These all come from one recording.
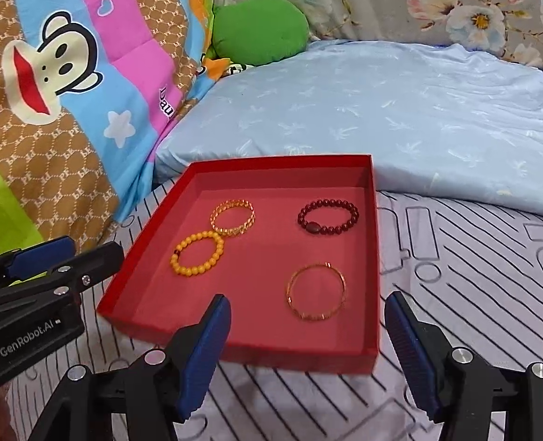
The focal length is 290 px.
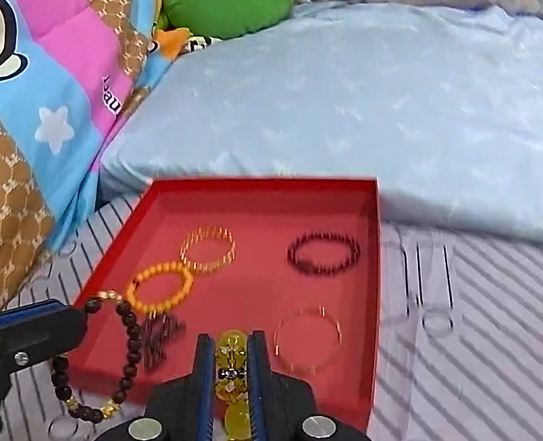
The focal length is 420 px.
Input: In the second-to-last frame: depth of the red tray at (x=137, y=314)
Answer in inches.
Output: 11
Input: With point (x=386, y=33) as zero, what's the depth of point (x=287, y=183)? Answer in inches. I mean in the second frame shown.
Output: -16
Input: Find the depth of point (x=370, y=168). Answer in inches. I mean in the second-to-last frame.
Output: 12
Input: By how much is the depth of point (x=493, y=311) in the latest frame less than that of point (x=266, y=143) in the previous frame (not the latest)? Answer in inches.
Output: 3
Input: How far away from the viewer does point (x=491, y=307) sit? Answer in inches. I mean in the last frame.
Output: 12
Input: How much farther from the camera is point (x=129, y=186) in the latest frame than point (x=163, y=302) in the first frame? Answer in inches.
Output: 10
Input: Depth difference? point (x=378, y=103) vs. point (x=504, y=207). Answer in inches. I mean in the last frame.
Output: 7
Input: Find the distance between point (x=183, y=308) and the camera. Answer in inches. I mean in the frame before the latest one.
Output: 11
